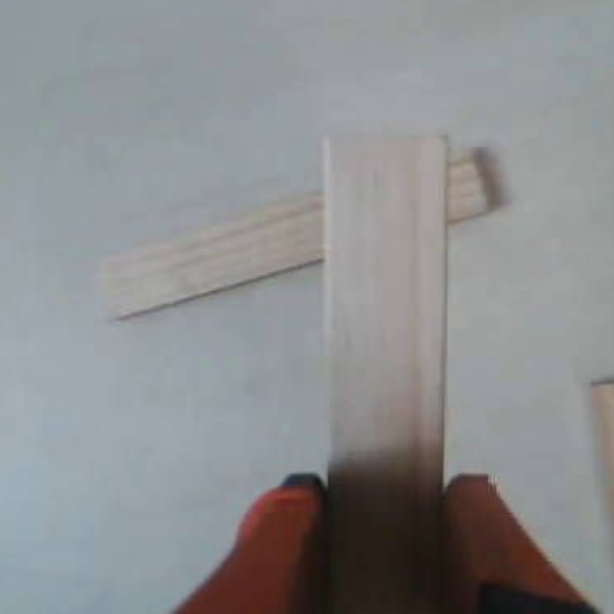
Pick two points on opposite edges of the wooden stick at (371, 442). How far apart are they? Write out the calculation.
True size ≈ 1.5 cm
Opposite edges: (332, 442), (443, 442)
Size in the image = 443 - 332 = 111 px
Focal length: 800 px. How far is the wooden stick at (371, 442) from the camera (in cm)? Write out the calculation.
Depth = focal length * true size / size in the image = 800 * 1.5 / 111 = 10.8 cm
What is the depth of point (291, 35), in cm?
22.1
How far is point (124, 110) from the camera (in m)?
0.224
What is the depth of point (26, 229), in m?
0.226
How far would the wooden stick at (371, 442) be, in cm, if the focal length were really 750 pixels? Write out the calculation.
Depth = focal length * true size / size in the image = 750 * 1.5 / 111 = 10.1 cm
